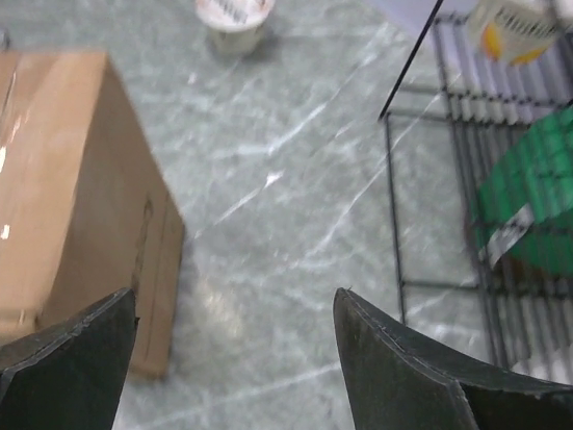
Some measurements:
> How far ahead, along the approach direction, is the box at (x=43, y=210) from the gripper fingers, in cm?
5.9 centimeters
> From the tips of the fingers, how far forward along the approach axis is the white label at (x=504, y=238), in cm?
14.7 centimeters
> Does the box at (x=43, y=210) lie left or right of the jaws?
left
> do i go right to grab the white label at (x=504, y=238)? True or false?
true
